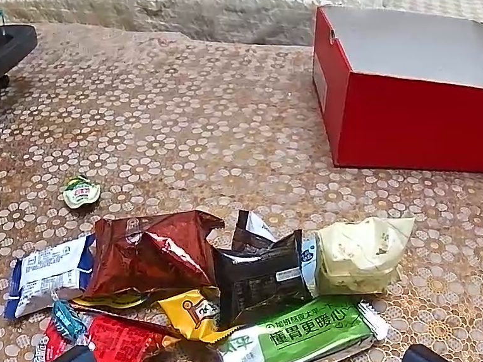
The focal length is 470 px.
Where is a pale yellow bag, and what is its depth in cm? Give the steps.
Pixel: (360, 255)
Opposite edges: (365, 219), (368, 294)
Size in the image = sqrt((368 - 365)^2 + (294 - 219)^2) = 75 px
Physical size ≈ 5.2 cm
Depth = focal length * physical size / size in the image = 470 * 5.2 / 75 = 32.6 cm
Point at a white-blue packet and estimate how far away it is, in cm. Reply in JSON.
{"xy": [50, 274], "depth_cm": 34.0}
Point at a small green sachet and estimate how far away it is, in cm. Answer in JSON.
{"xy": [80, 193], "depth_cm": 42.2}
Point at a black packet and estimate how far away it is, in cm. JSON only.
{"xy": [262, 277], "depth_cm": 31.2}
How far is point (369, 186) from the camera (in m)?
0.458
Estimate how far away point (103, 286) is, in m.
0.312
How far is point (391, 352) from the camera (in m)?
0.324
